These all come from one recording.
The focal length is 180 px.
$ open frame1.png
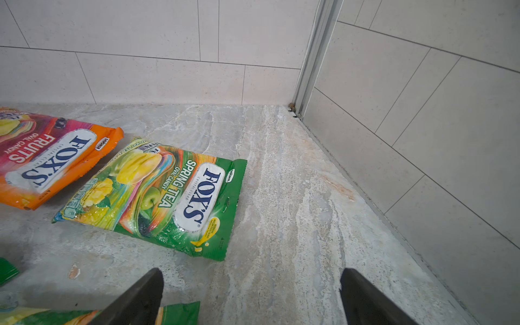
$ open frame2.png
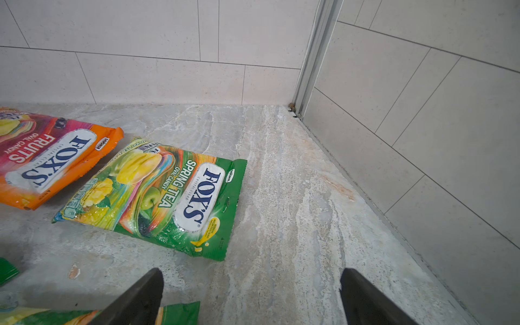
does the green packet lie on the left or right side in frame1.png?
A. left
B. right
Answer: A
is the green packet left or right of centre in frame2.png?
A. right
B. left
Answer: B
